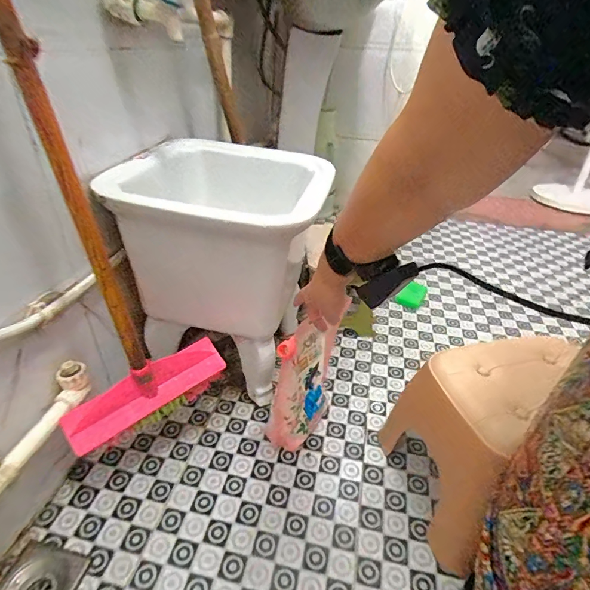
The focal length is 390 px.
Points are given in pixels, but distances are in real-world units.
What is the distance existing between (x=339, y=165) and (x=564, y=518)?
1229mm

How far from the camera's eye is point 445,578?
0.54 meters

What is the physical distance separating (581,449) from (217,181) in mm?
652

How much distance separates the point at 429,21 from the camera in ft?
4.31

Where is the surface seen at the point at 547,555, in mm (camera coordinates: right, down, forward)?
(227, 234, 350)

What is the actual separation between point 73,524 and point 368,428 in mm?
512

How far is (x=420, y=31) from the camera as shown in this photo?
132.1cm

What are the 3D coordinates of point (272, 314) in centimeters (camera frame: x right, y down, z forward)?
(-3.9, 3.3, 66.6)

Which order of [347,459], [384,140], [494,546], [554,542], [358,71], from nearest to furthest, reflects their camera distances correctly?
[384,140]
[554,542]
[494,546]
[347,459]
[358,71]

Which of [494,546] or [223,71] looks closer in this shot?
[494,546]

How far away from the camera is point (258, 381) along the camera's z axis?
759mm

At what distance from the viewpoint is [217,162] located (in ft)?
2.45

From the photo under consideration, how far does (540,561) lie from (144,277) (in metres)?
0.64

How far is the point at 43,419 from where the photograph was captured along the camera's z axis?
0.55 m

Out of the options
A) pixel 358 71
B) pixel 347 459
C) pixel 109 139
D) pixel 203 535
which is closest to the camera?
pixel 203 535

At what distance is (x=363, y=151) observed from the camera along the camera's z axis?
138.4 cm

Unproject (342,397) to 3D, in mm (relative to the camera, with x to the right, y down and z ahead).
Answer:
(99, 213, 811)

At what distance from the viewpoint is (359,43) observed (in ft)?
4.31

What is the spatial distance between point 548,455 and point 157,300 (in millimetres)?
604

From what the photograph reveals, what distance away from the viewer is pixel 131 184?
2.018 ft

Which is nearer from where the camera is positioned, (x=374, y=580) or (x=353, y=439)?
(x=374, y=580)

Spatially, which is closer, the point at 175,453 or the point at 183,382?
the point at 183,382

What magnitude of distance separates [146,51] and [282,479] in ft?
2.53
